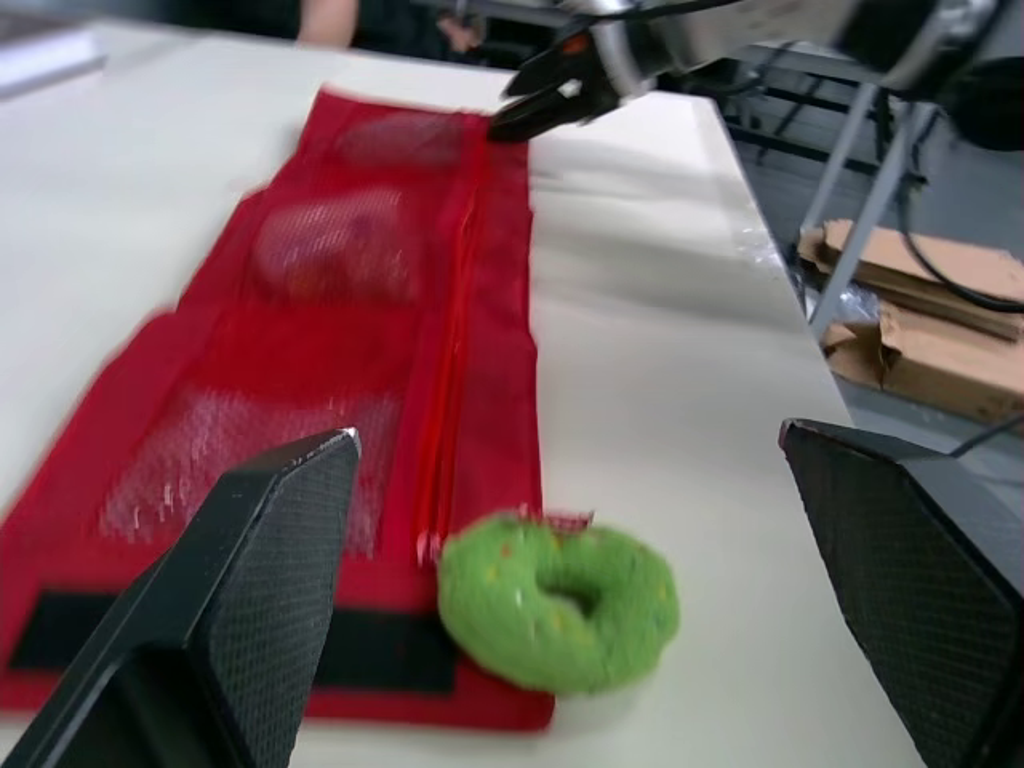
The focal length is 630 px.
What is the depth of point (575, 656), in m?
0.17
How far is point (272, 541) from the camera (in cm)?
6.8
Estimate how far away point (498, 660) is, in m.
0.17
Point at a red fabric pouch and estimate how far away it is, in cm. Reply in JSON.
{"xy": [357, 296], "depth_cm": 30.1}
